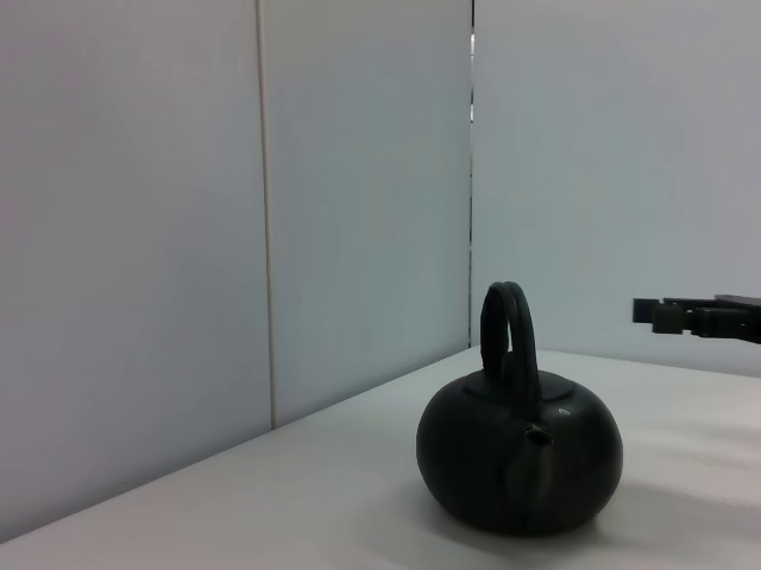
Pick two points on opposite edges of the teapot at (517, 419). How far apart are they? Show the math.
Physical span ≈ 11.8 cm
Edges: (426, 485), (571, 381)
Span in the image = √((571 − 426)² + (485 − 381)²) = 178 px
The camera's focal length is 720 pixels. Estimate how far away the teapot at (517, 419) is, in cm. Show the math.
Distance = focal length × physical span ÷ span in the image = 720 × 11.8 ÷ 178 = 47.7 cm
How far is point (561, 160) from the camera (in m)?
0.91
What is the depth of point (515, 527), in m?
0.46
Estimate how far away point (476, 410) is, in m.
0.46
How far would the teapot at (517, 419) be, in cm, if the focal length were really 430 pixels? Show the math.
Distance = focal length × physical span ÷ span in the image = 430 × 11.8 ÷ 178 = 28.5 cm
